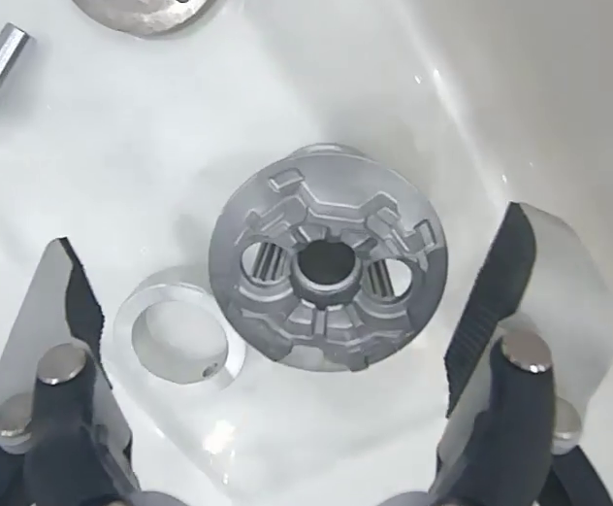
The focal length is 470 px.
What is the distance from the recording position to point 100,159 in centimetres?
17.3

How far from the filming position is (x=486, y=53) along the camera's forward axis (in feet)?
0.48

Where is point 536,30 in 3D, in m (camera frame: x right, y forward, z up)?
(0.076, 0.143, 0.072)

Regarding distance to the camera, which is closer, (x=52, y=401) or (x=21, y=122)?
(x=52, y=401)

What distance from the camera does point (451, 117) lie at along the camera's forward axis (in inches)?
6.21

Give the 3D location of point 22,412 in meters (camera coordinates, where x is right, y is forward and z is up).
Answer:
(-0.047, 0.080, -0.027)

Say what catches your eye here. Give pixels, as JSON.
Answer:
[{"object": "clear bin", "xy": [552, 7]}, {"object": "ribbed wheel", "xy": [326, 311]}]

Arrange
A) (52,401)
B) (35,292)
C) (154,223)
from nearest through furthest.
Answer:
(52,401) < (35,292) < (154,223)

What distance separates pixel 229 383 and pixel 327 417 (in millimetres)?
45

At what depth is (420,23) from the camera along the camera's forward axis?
14.5 cm

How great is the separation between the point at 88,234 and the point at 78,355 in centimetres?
11.2

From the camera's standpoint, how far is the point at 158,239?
18.5 cm

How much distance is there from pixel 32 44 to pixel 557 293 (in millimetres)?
180

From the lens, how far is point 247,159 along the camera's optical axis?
170 millimetres

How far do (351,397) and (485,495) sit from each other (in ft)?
0.47

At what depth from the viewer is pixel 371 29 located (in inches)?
5.79

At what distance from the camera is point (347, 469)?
0.22 m

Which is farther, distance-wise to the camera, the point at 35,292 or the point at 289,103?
the point at 289,103
